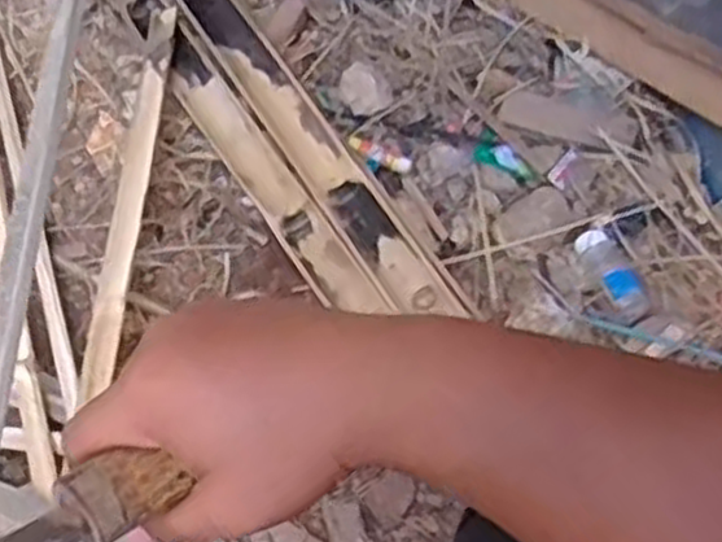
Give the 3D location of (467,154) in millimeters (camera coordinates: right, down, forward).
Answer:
(113, -123, 1067)

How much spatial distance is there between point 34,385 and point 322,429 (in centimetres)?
61.4

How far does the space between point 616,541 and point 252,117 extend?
0.820m

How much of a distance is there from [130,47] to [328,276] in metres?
0.408

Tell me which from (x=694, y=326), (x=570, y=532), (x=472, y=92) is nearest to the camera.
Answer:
(x=570, y=532)

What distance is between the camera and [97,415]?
1.133ft

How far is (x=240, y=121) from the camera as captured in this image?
1067 mm

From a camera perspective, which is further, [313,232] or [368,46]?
[368,46]

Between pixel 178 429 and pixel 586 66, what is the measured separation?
2.844ft

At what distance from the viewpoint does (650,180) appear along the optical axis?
3.375 feet

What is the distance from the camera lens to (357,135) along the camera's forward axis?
1097 mm

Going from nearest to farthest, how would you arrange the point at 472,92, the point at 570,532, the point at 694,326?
the point at 570,532, the point at 694,326, the point at 472,92

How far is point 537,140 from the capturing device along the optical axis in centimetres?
104.6

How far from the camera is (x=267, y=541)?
81.8 centimetres

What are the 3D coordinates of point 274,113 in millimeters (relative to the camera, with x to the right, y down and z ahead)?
(-97, -171, 1066)

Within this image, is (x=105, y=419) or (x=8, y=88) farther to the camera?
(x=8, y=88)

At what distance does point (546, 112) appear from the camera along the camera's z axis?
1.073 metres

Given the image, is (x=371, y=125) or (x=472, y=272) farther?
(x=371, y=125)

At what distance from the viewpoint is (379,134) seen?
1.094 meters

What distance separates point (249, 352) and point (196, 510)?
0.065 meters

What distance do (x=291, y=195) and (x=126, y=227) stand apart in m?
0.176

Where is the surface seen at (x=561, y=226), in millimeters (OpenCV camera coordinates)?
(206, -44, 1023)

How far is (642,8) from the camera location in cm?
100.6
